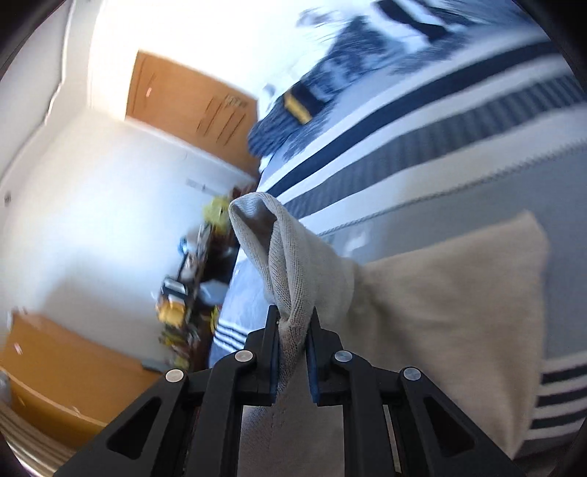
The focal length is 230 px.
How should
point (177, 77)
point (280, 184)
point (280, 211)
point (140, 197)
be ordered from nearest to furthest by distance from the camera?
point (280, 211) < point (280, 184) < point (177, 77) < point (140, 197)

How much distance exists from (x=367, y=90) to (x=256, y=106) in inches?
63.65

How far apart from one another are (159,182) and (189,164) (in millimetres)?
439

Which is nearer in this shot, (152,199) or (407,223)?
(407,223)

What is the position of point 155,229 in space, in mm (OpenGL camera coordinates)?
(-1338, 243, -1988)

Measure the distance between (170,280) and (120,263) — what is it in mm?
826

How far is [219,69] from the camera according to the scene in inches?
56.61

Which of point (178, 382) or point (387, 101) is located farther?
point (387, 101)

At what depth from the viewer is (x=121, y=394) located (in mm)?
1231

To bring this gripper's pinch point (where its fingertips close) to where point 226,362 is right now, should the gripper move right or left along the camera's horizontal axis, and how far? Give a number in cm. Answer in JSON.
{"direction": "left", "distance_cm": 2.3}

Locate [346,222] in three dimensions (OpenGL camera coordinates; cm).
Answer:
(10.9, 5.9, -41.6)

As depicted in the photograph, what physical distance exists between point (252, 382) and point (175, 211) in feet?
7.94

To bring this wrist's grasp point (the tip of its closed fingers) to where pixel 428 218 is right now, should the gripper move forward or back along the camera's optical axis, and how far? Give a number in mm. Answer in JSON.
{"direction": "forward", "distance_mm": 140}

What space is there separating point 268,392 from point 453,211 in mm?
304

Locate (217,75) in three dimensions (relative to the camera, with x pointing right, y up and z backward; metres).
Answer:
(-0.643, 1.610, -1.496)

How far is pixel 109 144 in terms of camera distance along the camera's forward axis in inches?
68.59

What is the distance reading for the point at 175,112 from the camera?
1877 mm

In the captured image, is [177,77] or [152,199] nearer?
[177,77]

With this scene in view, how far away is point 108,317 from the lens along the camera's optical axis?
156.2cm

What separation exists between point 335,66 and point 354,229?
734 millimetres

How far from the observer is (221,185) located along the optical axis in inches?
99.03

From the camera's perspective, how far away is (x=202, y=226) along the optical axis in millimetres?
1987

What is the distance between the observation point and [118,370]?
4.368ft

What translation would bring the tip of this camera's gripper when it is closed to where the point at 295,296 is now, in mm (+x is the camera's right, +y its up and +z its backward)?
(2, 18, 32)

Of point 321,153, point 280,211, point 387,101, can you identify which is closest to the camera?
point 280,211

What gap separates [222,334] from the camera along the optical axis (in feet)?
2.40

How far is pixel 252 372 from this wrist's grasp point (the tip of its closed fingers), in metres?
0.06
